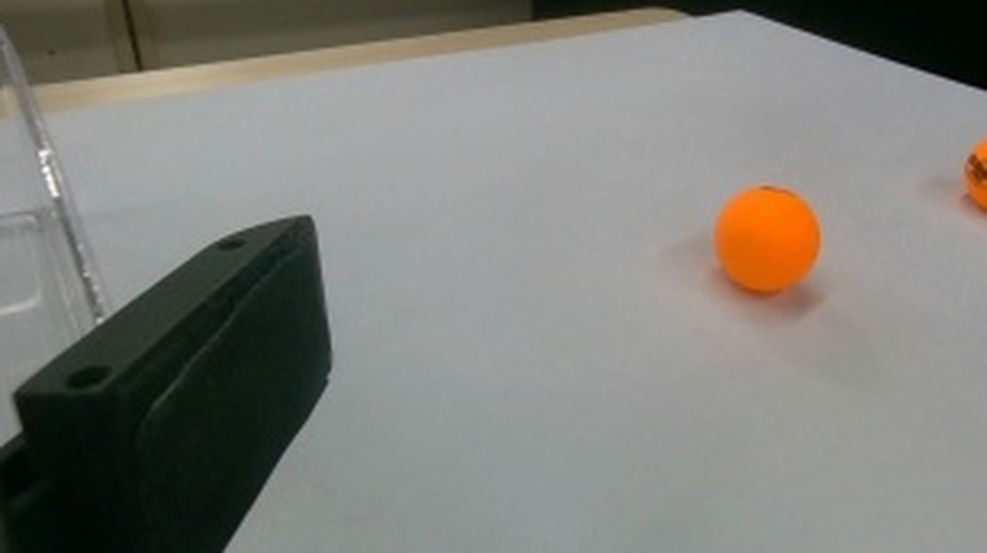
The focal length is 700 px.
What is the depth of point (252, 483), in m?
0.069
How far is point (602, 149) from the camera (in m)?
0.374
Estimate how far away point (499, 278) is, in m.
0.264
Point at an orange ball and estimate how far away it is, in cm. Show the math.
Position in the image: (766, 236)
Edge pixels: (715, 239), (821, 239)
Span in the image = 821 - 715 = 106 px
Physical span ≈ 3.9 cm
Depth = focal length · physical span / span in the image = 700 · 3.9 / 106 = 25.8 cm
